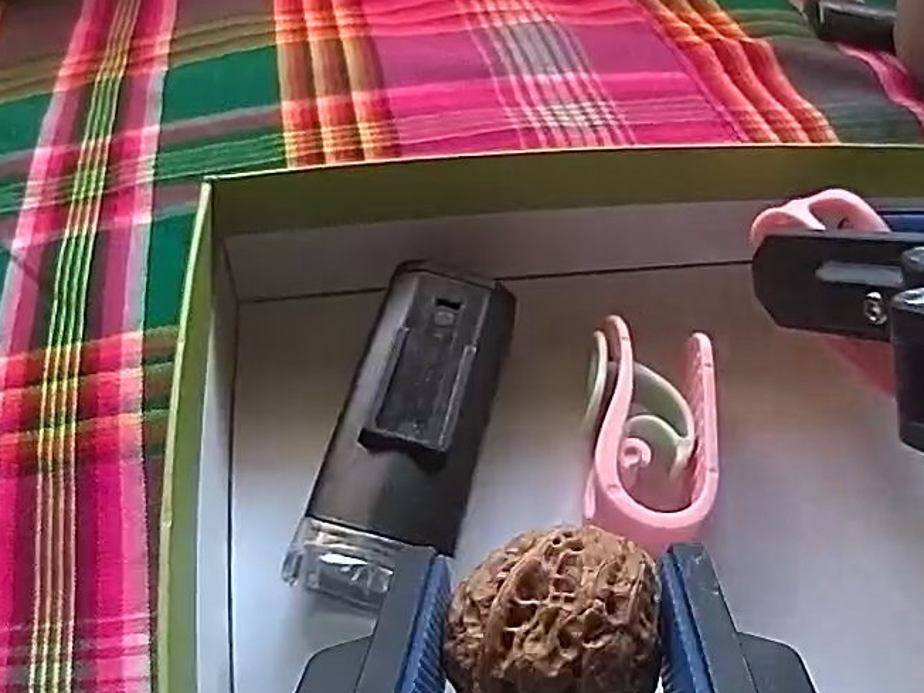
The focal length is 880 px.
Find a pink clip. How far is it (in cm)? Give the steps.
Pixel: (646, 500)
Endpoints: (591, 431), (717, 442)
Apparent span = √((717 - 591)² + (442 - 431)²) = 126 px
Physical span ≈ 2.2 cm
Depth = focal length · physical span / apparent span = 880 · 2.2 / 126 = 15.4 cm
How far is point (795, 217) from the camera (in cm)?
16.4
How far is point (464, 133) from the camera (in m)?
0.23
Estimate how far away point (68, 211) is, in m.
0.20
